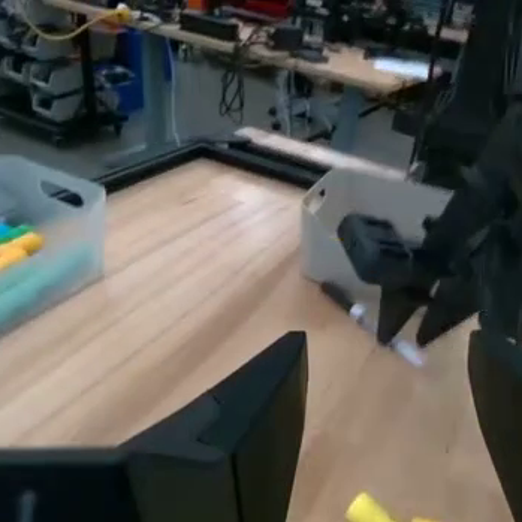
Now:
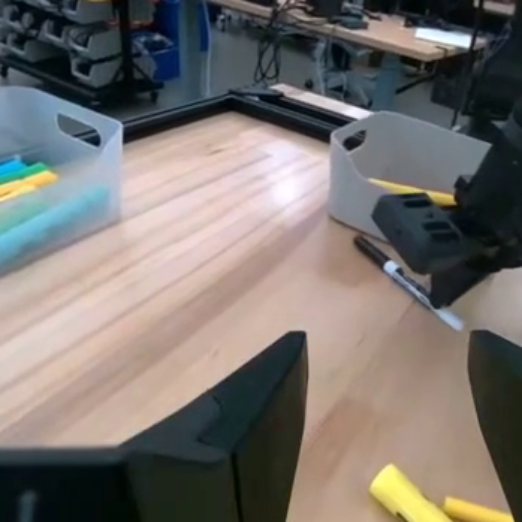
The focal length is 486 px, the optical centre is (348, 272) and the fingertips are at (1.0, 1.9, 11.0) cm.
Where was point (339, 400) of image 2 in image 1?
[315, 435]
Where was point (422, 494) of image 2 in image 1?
[391, 517]
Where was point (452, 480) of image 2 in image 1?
[417, 504]
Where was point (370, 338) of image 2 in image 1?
[339, 379]
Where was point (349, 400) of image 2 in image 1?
[324, 435]
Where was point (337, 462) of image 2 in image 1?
[316, 494]
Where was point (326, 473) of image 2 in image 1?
[306, 506]
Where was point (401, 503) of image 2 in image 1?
out of view
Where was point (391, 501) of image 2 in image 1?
out of view
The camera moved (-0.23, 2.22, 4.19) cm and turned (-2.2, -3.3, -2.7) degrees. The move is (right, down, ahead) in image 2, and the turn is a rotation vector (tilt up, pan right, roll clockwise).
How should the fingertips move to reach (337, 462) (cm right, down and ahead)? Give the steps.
Match in image 1: (316, 494)
Lens distortion: small
With the camera's turn undone = (316, 494) rotated by (2.2, 3.3, 2.7) degrees = (335, 470)
Disparity in y = 470 − 462 = 8 px, too small to triangulate
Depth by eye ≈ 27.2 cm
Right of the camera = (x − centre x) × depth / focal length = (337 − 348) × 27.2 / 486 = -0.6 cm
Down from the camera = (y − centre y) × depth / focal length = (462 − 272) × 27.2 / 486 = 10.6 cm
From the fingertips = (right, down, depth) − fingertips = (-0.6, 10.6, 27.2) − (1.0, 1.9, 11.0) = (-1.6, 8.7, 16.2) cm
If I closed now, would that point be between the fingertips? no
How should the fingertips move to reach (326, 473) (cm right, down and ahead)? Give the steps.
Match in image 1: (306, 506)
Lens distortion: small
With the camera's turn undone = (306, 506) rotated by (2.2, 3.3, 2.7) degrees = (324, 481)
Disparity in y = 481 − 473 = 8 px, too small to triangulate
Depth by eye ≈ 26.6 cm
Right of the camera = (x − centre x) × depth / focal length = (326 − 348) × 26.6 / 486 = -1.2 cm
Down from the camera = (y − centre y) × depth / focal length = (473 − 272) × 26.6 / 486 = 11.0 cm
From the fingertips = (right, down, depth) − fingertips = (-1.2, 11.0, 26.6) − (1.0, 1.9, 11.0) = (-2.2, 9.1, 15.6) cm
If I closed now, would that point be between the fingertips? no
